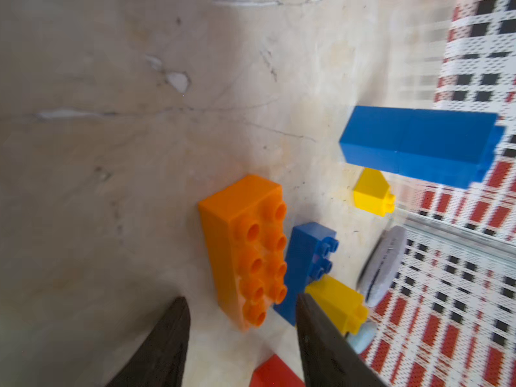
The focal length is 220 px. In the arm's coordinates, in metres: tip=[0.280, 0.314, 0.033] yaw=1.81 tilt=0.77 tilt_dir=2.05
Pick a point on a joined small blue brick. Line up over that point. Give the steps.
Joined small blue brick: at (312, 245)
Spot straight below the gripper: (235, 308)
Error right in the picture ≈ 0.068 m
Error up in the picture ≈ 0.004 m
Picture right, in the arm's axes = (cos(yaw), sin(yaw)) = (cos(1.81), sin(1.81)) = (-0.237, 0.972)
Picture up, in the arm's axes = (-sin(yaw), cos(yaw)) = (-0.972, -0.237)
Move = error right · picture right + error up · picture up = 0.068 · (-0.237, 0.972) + 0.004 · (-0.972, -0.237) = (-0.020, 0.065) m
Target = tip + move = (0.280, 0.314) + (-0.020, 0.065) = (0.260, 0.379) m
Length of the move = √((-0.020)² + 0.065²) = 0.068 m
Lined up to begin with (within 0.02 m)? 0.068 ≥ 0.02, so no
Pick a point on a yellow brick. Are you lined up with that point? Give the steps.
Yellow brick: at (374, 199)
Spot straight below the gripper: (235, 308)
Error right in the picture ≈ 0.179 m
Error up in the picture ≈ 0.008 m
Picture right, in the arm's axes = (cos(yaw), sin(yaw)) = (cos(1.81), sin(1.81)) = (-0.237, 0.972)
Picture up, in the arm's axes = (-sin(yaw), cos(yaw)) = (-0.972, -0.237)
Move = error right · picture right + error up · picture up = 0.179 · (-0.237, 0.972) + 0.008 · (-0.972, -0.237) = (-0.050, 0.172) m
Target = tip + move = (0.280, 0.314) + (-0.050, 0.172) = (0.230, 0.486) m
Length of the move = √((-0.050)² + 0.172²) = 0.179 m
Lined up (within 0.02 m)? 0.179 ≥ 0.02, so no
